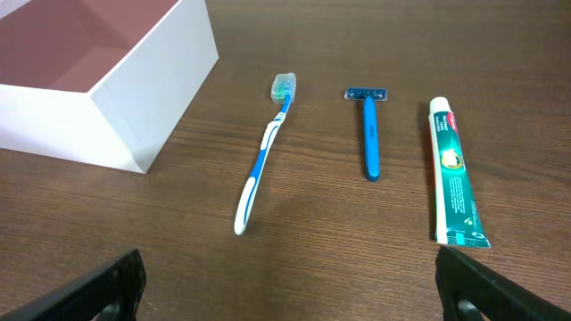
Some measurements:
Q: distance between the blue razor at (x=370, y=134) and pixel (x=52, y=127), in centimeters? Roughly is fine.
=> 27 cm
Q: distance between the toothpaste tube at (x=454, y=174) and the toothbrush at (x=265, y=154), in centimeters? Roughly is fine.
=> 16 cm
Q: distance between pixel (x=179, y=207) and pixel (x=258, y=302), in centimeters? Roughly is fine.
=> 10 cm
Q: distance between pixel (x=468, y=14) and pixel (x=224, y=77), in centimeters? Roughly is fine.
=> 36 cm
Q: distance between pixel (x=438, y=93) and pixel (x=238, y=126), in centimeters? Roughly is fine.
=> 22 cm
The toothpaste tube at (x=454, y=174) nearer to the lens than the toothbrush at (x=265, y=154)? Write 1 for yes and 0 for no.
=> 1
